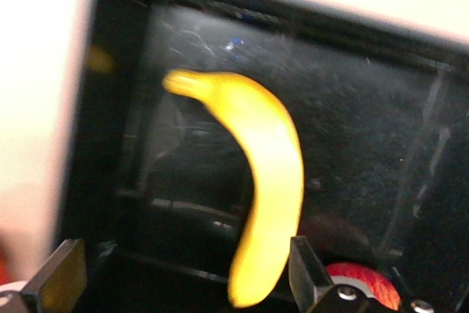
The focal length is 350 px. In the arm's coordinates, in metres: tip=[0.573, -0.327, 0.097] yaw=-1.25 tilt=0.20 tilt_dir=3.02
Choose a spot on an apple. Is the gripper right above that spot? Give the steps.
Apple: pixel (381, 288)
Where the gripper would land: (210, 155)
Error right in the image: about 0.125 m
Error up in the image: about -0.085 m
Image right, in the arm's axes = (cos(yaw), sin(yaw)) = (cos(-1.25), sin(-1.25)) = (0.315, -0.949)
Image up, in the arm's axes = (-sin(yaw), cos(yaw)) = (0.949, 0.315)
Move = error right * image right + error up * image up = 0.125 * (0.315, -0.949) + (-0.085) * (0.949, 0.315) = (-0.041, -0.145) m
Target = tip + move = (0.573, -0.327) + (-0.041, -0.145) = (0.532, -0.472) m
Distance to move = sqrt((-0.041)^2 + (-0.145)^2) = 0.151 m
Lined up (within 0.02 m)? 0.151 >= 0.02, so no
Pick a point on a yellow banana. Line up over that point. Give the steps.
Yellow banana: pixel (267, 182)
Where the gripper would land: (210, 155)
Error right in the image: about 0.041 m
Error up in the image: about -0.002 m
Image right, in the arm's axes = (cos(yaw), sin(yaw)) = (cos(-1.25), sin(-1.25)) = (0.315, -0.949)
Image up, in the arm's axes = (-sin(yaw), cos(yaw)) = (0.949, 0.315)
Move = error right * image right + error up * image up = 0.041 * (0.315, -0.949) + (-0.002) * (0.949, 0.315) = (0.011, -0.040) m
Target = tip + move = (0.573, -0.327) + (0.011, -0.040) = (0.584, -0.367) m
Distance to move = sqrt(0.011^2 + (-0.040)^2) = 0.041 m
Lined up already (within 0.02 m)? 0.041 >= 0.02, so no
